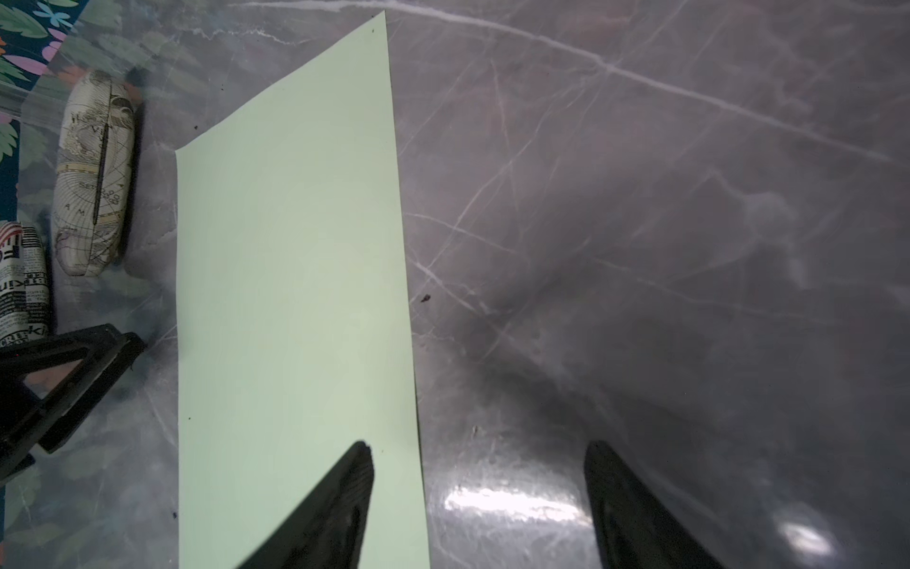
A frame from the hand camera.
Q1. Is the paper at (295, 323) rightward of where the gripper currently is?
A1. no

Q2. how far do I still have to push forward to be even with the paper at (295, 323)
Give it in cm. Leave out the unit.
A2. 8.0

